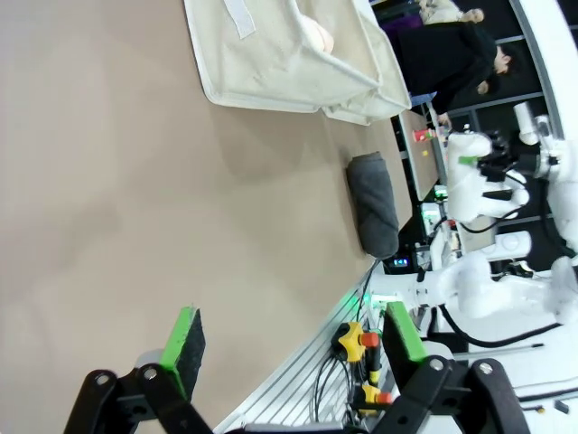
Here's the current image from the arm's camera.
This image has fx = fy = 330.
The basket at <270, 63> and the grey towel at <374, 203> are 372 mm apart.
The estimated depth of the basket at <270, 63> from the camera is 308 mm.
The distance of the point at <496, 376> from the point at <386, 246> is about 558 mm.
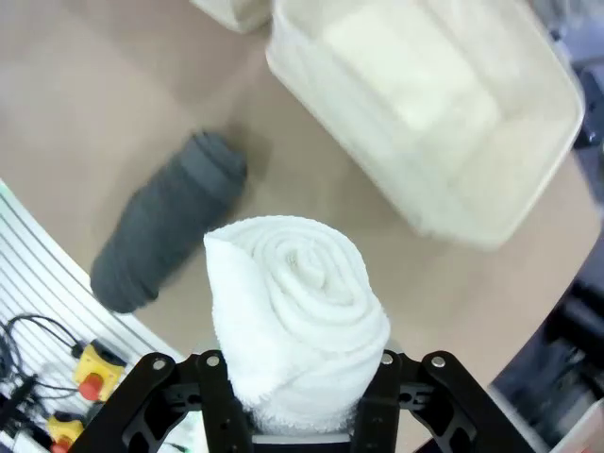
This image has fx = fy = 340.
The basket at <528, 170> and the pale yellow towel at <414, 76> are 168 mm apart.
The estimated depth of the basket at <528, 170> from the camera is 282 mm.
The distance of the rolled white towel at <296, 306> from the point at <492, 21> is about 372 mm.
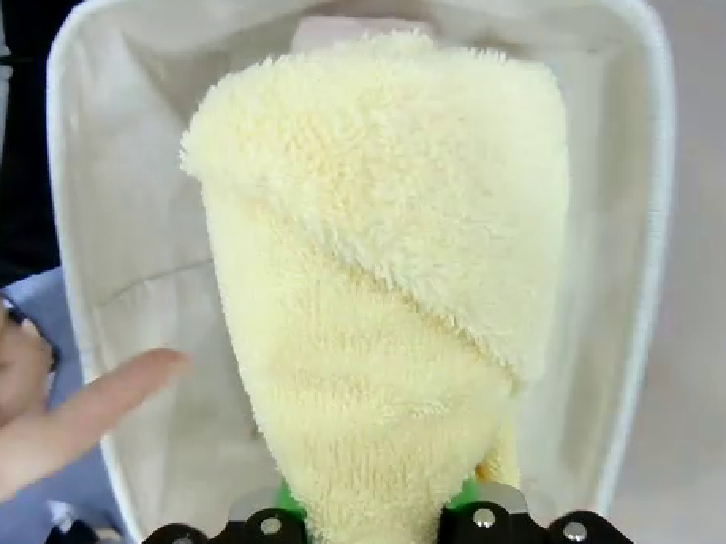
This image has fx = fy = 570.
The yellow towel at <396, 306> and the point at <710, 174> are 250 mm apart.
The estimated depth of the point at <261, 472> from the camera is 348 mm.
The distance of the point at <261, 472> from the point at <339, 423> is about 274 mm.
